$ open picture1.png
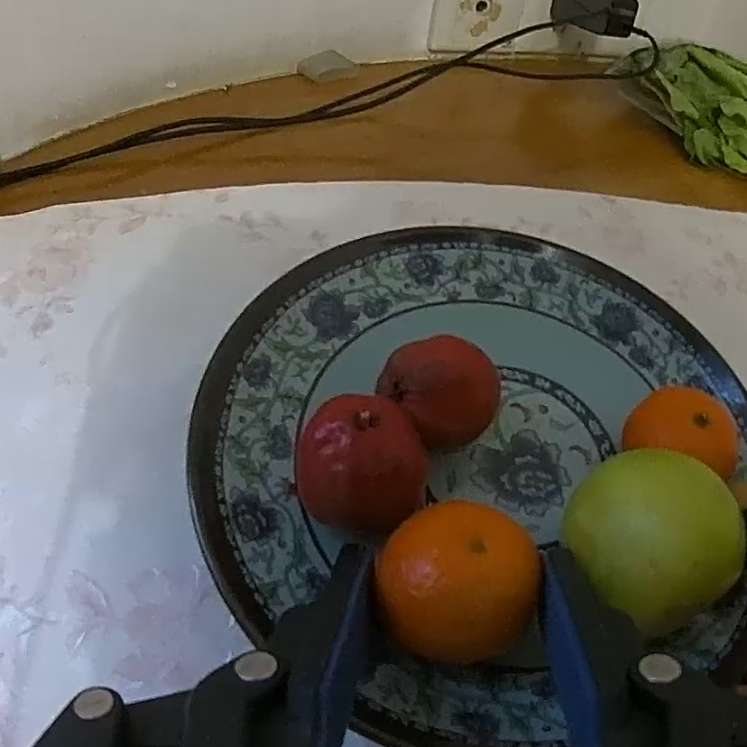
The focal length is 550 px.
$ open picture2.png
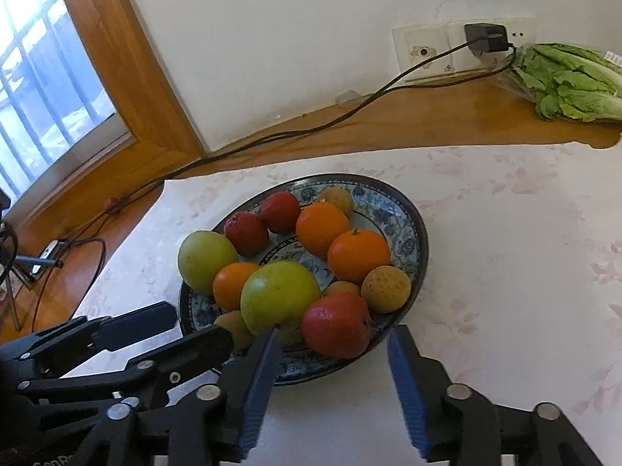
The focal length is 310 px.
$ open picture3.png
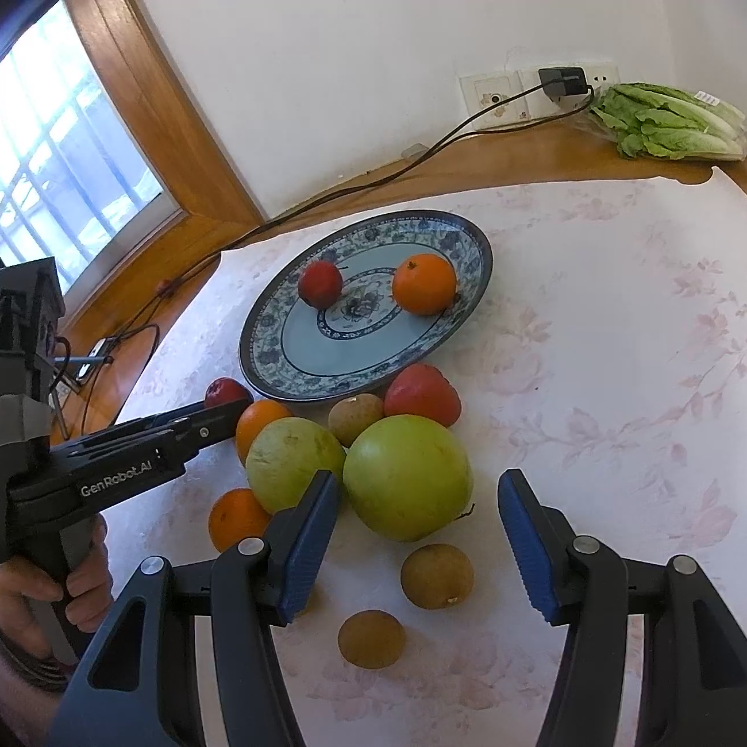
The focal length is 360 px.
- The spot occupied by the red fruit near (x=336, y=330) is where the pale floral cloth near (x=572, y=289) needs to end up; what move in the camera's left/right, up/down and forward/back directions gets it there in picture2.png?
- left 13.9 centimeters / down 1.2 centimeters / back 1.4 centimeters
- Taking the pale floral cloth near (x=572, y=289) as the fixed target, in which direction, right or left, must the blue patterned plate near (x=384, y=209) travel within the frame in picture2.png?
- right
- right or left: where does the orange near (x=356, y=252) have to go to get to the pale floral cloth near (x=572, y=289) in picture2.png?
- right
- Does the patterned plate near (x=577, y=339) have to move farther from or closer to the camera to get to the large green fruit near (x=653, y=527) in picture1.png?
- closer
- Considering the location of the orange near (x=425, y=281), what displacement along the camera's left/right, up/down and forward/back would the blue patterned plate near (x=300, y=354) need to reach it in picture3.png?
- right 7.9 centimeters / up 3.4 centimeters / back 3.8 centimeters
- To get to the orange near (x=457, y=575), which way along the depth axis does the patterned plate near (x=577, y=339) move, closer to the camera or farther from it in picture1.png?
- closer
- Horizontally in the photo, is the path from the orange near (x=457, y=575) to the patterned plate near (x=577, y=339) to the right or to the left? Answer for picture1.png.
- right
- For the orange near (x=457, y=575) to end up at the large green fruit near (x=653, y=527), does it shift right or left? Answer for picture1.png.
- right
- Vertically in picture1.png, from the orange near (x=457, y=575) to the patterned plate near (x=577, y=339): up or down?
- up
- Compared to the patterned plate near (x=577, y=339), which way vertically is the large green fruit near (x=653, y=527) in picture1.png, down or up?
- down
